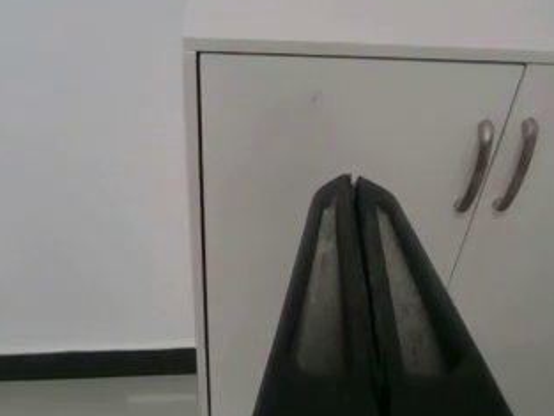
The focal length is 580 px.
[request] does point (406, 94) sit further than 30 inches away from the lens
[A] Yes
[B] No
[reply] B
[request] Find the depth of point (273, 98).
[A] 50 inches
[B] 27 inches
[C] 8 inches
[D] 15 inches
[reply] D
[request] At what distance from the camera does point (551, 181) appear?
[A] 26 inches
[B] 18 inches
[reply] B
[request] Next: point (241, 140) or point (82, 266), which is closer to the camera?
[A] point (241, 140)
[B] point (82, 266)
[reply] A
[request] Who is nearer to the camera, point (261, 20) or point (468, 300)?
[A] point (468, 300)
[B] point (261, 20)
[reply] B
